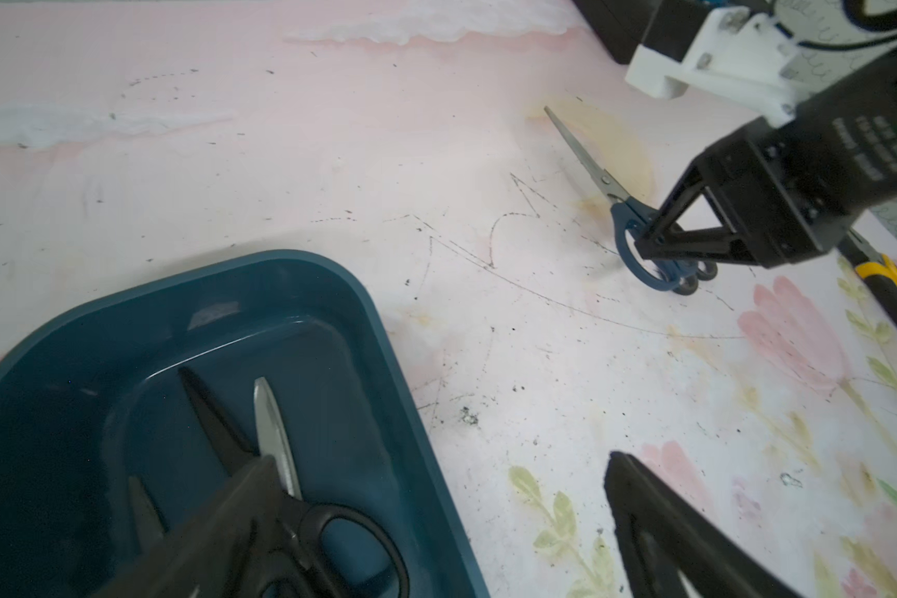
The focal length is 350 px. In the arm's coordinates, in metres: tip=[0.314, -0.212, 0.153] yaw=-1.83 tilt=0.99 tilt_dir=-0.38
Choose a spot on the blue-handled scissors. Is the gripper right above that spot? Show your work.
Blue-handled scissors: at (632, 238)
Where the gripper would land: (408, 482)
Error right in the picture ≈ 0.172 m
Error up in the picture ≈ 0.159 m
Picture right, in the arm's axes = (cos(yaw), sin(yaw)) = (cos(-1.83), sin(-1.83)) = (-0.256, -0.967)
Picture up, in the arm's axes = (-sin(yaw), cos(yaw)) = (0.967, -0.256)
Move = error right × picture right + error up × picture up = 0.172 × (-0.256, -0.967) + 0.159 × (0.967, -0.256) = (0.110, -0.207) m
Target = tip + move = (0.314, -0.212) + (0.110, -0.207) = (0.424, -0.419) m
Distance to move = √(0.110² + (-0.207)²) = 0.234 m
Lined up (within 0.02 m)? 0.234 ≥ 0.02, so no
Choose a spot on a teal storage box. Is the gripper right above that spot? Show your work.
Teal storage box: at (294, 259)
Where the gripper would land: (408, 482)
Error right in the picture ≈ -0.070 m
Error up in the picture ≈ 0.099 m
Picture right, in the arm's axes = (cos(yaw), sin(yaw)) = (cos(-1.83), sin(-1.83)) = (-0.256, -0.967)
Picture up, in the arm's axes = (-sin(yaw), cos(yaw)) = (0.967, -0.256)
Move = error right × picture right + error up × picture up = -0.070 × (-0.256, -0.967) + 0.099 × (0.967, -0.256) = (0.114, 0.042) m
Target = tip + move = (0.314, -0.212) + (0.114, 0.042) = (0.428, -0.170) m
Distance to move = √(0.114² + 0.042²) = 0.121 m
Lined up (within 0.02 m)? 0.121 ≥ 0.02, so no
